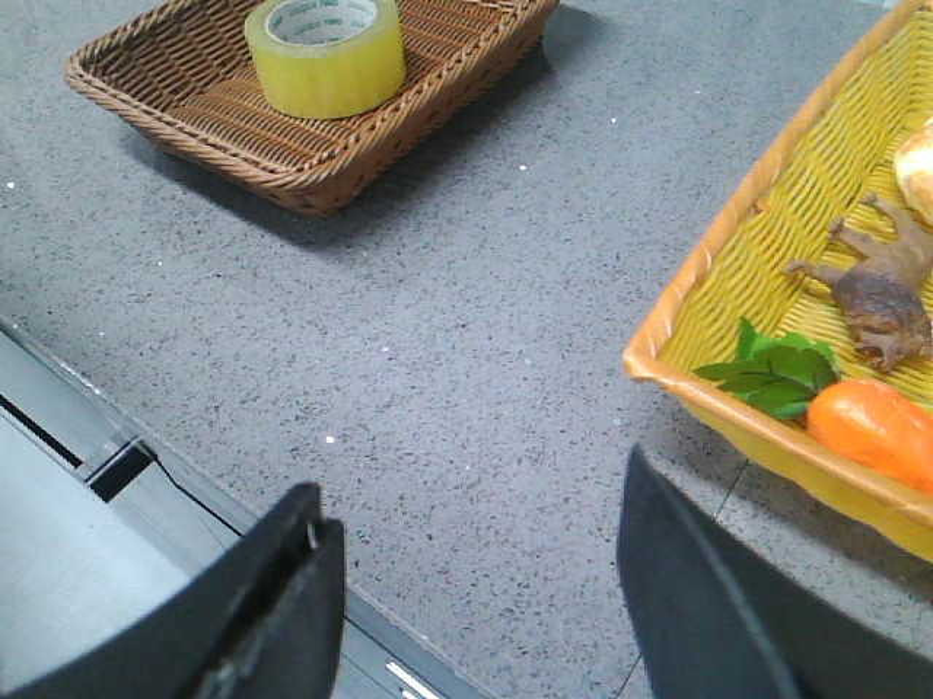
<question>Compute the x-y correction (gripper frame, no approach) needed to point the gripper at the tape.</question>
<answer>98 mm left, 78 mm up.</answer>
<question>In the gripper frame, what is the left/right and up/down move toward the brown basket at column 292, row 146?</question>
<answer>127 mm left, 16 mm up.</answer>
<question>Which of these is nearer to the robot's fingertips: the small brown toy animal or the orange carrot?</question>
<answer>The orange carrot.</answer>
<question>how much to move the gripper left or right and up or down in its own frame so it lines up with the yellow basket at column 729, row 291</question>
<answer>126 mm right, 34 mm down.</answer>
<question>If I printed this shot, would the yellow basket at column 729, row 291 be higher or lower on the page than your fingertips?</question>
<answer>Higher.</answer>
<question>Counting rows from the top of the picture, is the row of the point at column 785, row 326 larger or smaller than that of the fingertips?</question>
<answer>Smaller.</answer>
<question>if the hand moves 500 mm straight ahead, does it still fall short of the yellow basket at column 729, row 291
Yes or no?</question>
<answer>No.</answer>
